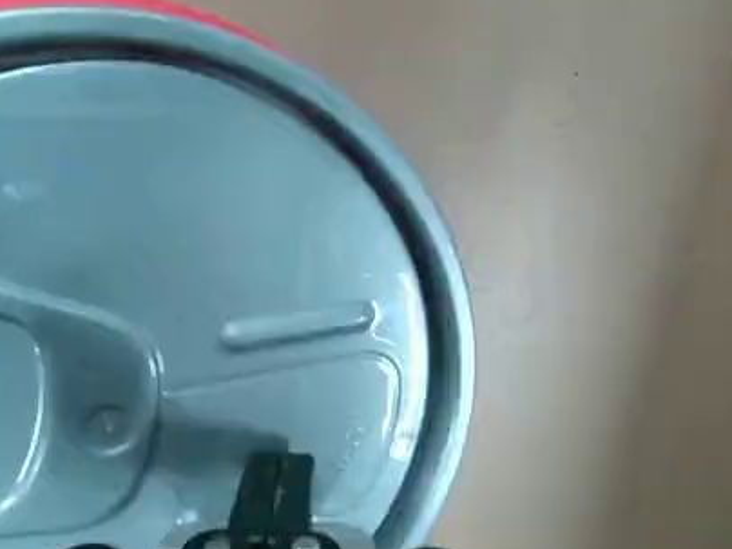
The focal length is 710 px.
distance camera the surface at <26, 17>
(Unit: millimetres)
The camera is 120 mm from the surface at <26, 17>.
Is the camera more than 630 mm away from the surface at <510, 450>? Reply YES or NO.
NO.
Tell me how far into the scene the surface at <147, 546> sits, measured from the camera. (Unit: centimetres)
Depth: 15.7 cm.
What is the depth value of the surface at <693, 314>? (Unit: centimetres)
47.6 cm.
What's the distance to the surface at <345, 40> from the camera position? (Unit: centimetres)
Estimated at 34.7 cm.
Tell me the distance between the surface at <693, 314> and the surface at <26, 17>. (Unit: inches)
approx 17.9 in
